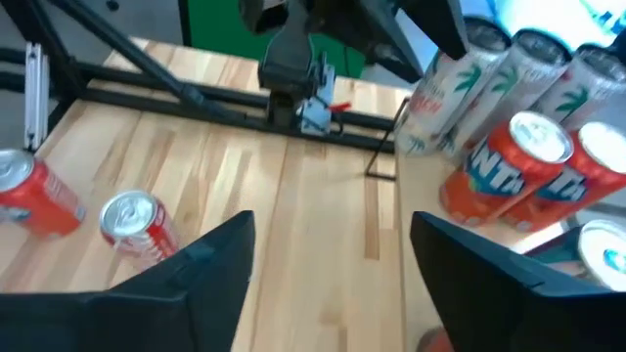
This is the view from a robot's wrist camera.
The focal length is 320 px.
From the viewpoint of this photo, the spot at pixel (397, 292) is 44.6 centimetres away.
Measured from the camera, the spot at pixel (260, 100) is 58.3 centimetres away.
Measured from the camera, the spot at pixel (504, 166) is 27.1 centimetres away.
Of the spot at pixel (33, 96) and the spot at pixel (403, 48), the camera is closer to the spot at pixel (403, 48).
